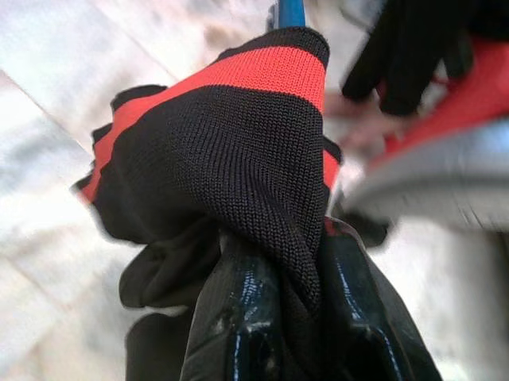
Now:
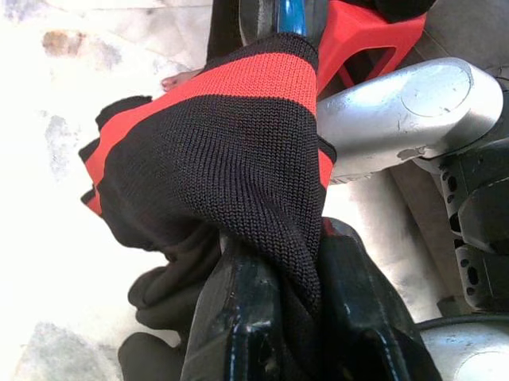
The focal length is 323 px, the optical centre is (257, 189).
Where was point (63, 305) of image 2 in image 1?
[136, 251]
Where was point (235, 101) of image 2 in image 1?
moved
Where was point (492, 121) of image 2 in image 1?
out of view
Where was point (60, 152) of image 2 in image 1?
hidden
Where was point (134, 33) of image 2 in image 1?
hidden
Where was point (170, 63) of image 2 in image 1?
hidden
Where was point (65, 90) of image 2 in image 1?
hidden
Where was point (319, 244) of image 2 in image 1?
on the gripper
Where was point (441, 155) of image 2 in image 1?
out of view
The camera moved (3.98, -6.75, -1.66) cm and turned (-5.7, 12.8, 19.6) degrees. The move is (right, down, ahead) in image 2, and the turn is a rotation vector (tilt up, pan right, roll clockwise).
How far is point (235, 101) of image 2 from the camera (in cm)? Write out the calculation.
Same point in image 1: it moved, so can't triangulate
Estimated depth ~ 8.5 cm
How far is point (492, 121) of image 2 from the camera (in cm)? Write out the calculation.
Same point in image 1: out of view, so can't triangulate
Estimated depth ~ 26.2 cm
